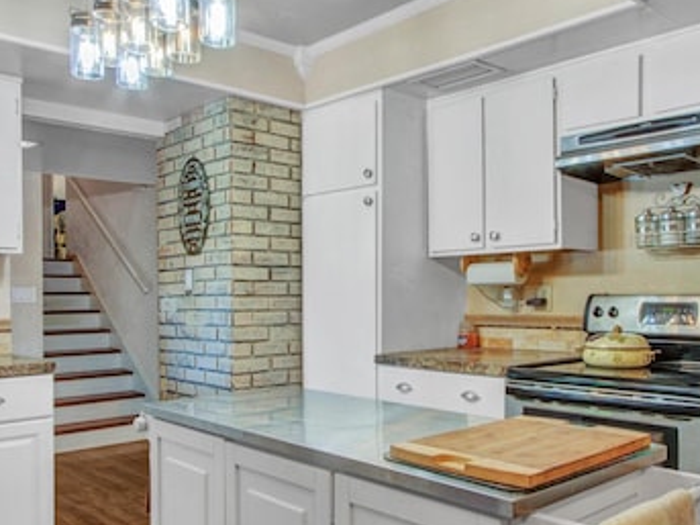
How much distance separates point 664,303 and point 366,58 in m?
1.86

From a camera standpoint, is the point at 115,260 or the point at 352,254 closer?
the point at 352,254

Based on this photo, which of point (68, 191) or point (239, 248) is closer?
point (239, 248)

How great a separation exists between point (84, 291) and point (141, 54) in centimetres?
547

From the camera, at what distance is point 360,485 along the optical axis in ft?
4.13

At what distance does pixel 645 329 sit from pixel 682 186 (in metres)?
0.63

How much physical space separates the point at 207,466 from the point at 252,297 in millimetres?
2106

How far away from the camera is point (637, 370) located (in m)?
2.58

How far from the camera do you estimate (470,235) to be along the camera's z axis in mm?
3384

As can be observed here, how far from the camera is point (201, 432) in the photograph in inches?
66.4

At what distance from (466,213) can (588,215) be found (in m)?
0.60

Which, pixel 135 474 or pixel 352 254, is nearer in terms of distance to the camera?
pixel 352 254

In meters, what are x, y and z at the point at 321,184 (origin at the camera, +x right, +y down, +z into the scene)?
(-0.14, -0.42, 3.81)

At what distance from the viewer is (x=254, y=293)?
12.3 feet

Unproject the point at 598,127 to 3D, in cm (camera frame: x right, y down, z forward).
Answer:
(105, -56, 282)

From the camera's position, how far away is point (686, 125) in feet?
8.07

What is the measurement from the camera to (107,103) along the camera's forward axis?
157 inches

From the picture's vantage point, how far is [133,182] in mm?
5857

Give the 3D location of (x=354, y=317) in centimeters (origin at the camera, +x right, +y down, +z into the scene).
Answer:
(3, 29, 359)

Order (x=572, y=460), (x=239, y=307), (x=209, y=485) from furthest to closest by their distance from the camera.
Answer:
(x=239, y=307)
(x=209, y=485)
(x=572, y=460)

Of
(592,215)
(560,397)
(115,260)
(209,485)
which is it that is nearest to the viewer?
(209,485)

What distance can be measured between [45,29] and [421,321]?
213 centimetres

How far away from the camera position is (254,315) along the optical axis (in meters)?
3.75
